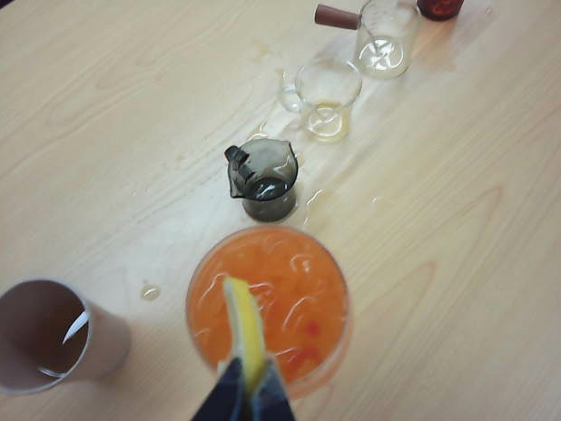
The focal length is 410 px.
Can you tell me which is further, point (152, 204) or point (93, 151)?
point (93, 151)

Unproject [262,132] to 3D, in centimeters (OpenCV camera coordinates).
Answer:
(-1.8, -8.2, 42.8)

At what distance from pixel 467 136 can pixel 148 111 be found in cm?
33.2

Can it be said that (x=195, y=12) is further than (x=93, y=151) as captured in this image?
Yes

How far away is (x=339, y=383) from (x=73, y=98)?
1.308 ft

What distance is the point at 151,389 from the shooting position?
0.339 meters

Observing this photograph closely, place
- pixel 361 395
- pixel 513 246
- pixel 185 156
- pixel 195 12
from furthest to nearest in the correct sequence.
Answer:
pixel 195 12
pixel 185 156
pixel 513 246
pixel 361 395

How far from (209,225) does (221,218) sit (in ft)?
0.043

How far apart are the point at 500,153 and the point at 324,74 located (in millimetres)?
199

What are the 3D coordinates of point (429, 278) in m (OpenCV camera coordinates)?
(0.131, 0.060, 0.360)

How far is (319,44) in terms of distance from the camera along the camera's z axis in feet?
1.538

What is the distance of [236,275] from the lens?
0.586 feet

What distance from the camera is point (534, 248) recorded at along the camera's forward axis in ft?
1.198

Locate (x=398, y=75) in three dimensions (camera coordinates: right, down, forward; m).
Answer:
(0.129, -0.146, 0.446)

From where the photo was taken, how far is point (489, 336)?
1.113 feet

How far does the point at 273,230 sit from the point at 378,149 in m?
0.265

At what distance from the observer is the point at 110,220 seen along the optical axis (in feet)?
1.310

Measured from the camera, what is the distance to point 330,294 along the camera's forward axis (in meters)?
0.171

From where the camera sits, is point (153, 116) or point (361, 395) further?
point (153, 116)

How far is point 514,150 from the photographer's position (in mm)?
404

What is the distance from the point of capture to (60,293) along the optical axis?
305 millimetres

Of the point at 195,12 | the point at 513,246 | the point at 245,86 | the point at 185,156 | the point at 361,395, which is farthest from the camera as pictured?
the point at 195,12

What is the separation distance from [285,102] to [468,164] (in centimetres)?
19.6
